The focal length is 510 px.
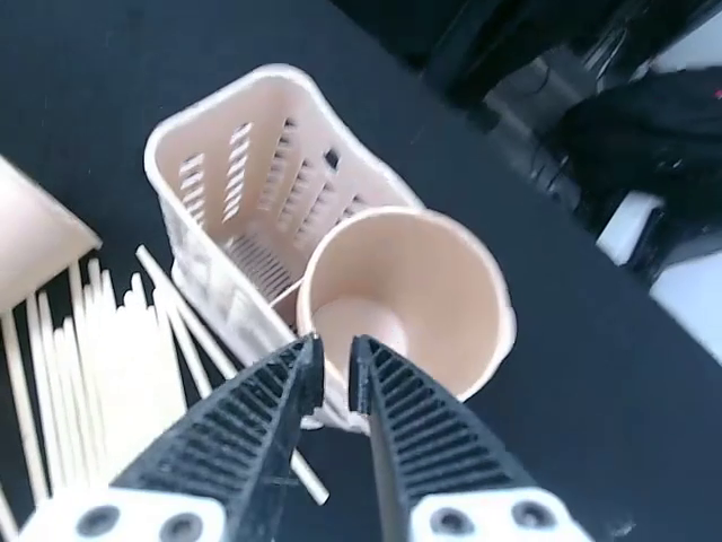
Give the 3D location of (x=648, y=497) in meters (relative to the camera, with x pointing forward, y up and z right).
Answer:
(0.389, -0.176, 0.222)

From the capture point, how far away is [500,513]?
7.6cm

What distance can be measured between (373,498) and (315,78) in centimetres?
30.3

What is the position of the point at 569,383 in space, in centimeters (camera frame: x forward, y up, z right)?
(39.3, -9.0, 16.4)

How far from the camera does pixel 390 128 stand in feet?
1.327

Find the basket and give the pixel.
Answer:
[221,158]

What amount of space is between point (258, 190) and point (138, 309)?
0.103 meters

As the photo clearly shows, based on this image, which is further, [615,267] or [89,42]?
[615,267]

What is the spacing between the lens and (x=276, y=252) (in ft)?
1.181

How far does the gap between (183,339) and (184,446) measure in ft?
0.765

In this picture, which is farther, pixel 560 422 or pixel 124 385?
pixel 560 422

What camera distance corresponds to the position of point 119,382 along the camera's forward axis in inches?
11.75

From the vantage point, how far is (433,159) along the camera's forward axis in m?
0.409

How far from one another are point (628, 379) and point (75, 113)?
17.56 inches

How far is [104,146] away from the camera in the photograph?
0.329 meters

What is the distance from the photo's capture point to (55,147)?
1.051ft

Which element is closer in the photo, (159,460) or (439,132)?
(159,460)

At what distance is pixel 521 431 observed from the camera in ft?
1.216
